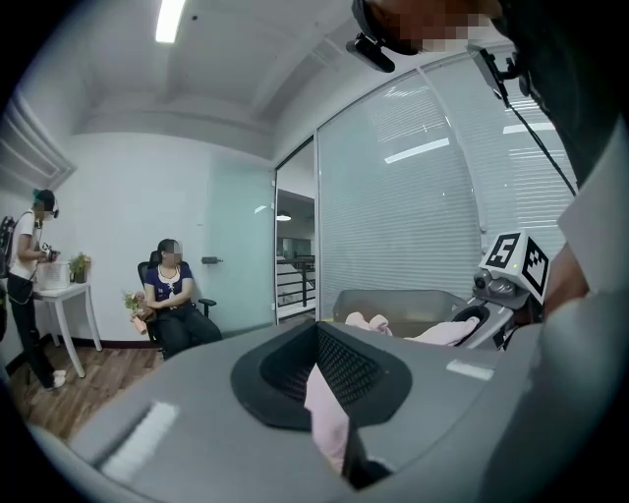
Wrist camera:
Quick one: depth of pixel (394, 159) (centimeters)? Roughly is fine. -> 81 centimeters
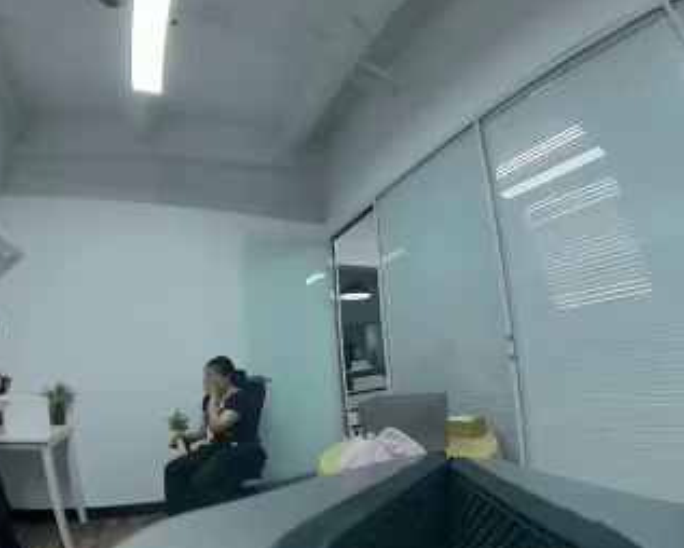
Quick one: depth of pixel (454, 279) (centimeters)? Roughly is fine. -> 181 centimeters
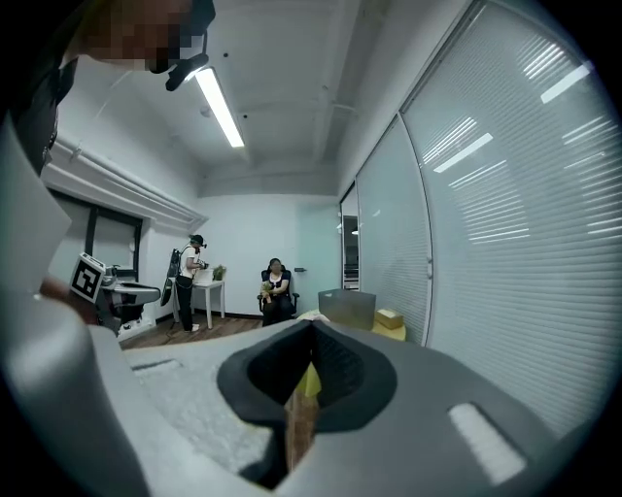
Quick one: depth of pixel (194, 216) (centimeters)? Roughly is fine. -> 262 centimeters
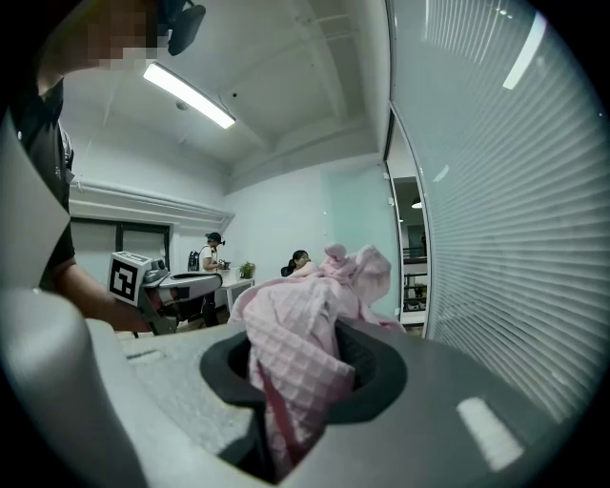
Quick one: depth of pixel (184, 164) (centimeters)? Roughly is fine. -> 210 centimeters
